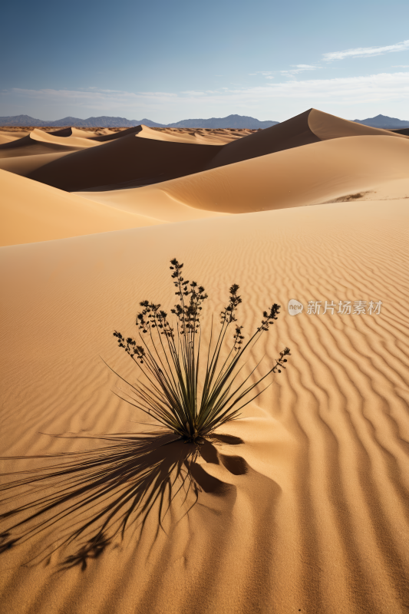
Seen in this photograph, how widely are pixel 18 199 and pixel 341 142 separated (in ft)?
107

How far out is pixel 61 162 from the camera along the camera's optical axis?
48281 millimetres

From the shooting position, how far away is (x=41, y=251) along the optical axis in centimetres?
1130

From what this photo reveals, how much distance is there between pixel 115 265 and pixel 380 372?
7209 millimetres

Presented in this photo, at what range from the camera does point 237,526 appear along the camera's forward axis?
194 centimetres

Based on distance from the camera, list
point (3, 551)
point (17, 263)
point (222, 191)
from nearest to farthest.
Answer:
1. point (3, 551)
2. point (17, 263)
3. point (222, 191)

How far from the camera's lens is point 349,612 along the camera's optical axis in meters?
1.55

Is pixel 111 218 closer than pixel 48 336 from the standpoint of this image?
No

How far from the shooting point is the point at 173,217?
26.9 meters

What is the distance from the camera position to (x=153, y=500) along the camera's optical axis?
2170 millimetres

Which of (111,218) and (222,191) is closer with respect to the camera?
(111,218)

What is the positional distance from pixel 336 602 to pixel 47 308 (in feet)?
21.6

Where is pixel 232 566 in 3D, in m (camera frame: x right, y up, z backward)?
(0.14, -1.26, -1.75)

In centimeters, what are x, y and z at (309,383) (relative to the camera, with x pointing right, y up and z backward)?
(104, -76, -357)

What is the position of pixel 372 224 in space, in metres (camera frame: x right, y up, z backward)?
(4.98, 2.45, -10.67)

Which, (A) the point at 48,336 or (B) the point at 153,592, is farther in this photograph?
(A) the point at 48,336

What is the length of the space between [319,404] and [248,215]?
14.4 metres

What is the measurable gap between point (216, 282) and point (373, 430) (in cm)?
473

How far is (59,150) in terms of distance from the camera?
215ft

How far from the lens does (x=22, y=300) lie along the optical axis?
24.5 ft

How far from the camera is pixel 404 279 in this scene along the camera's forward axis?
6199 mm

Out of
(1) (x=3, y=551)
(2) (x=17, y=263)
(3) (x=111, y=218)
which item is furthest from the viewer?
(3) (x=111, y=218)

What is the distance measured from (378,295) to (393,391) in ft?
9.13
